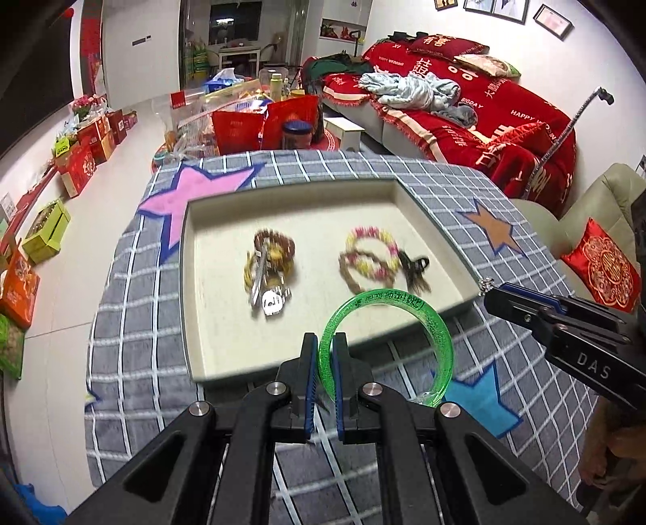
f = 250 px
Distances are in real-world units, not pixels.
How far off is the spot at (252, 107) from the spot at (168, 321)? I get 840 mm.
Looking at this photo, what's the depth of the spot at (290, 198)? 301 mm, roughly.
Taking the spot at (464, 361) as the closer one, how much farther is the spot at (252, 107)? Around 503 mm deeper.
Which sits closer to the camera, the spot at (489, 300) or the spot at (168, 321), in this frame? the spot at (489, 300)
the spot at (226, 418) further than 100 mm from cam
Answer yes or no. no
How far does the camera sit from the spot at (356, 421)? Roughly 68 mm.
